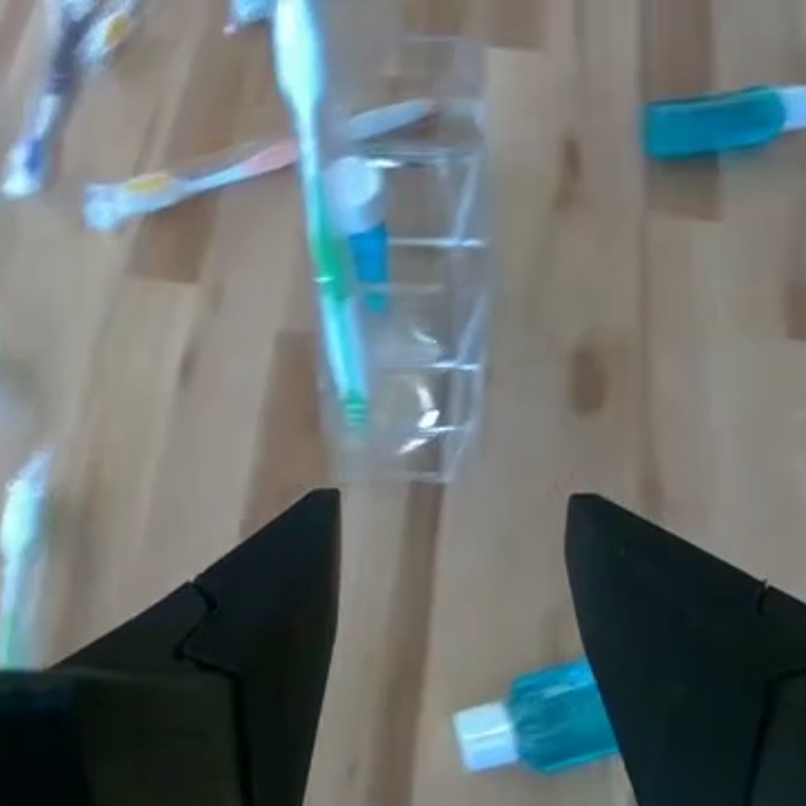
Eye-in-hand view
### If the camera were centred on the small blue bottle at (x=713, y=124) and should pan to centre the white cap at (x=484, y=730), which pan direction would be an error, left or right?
right

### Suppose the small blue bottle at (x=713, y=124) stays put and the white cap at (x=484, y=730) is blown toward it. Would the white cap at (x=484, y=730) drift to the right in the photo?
yes

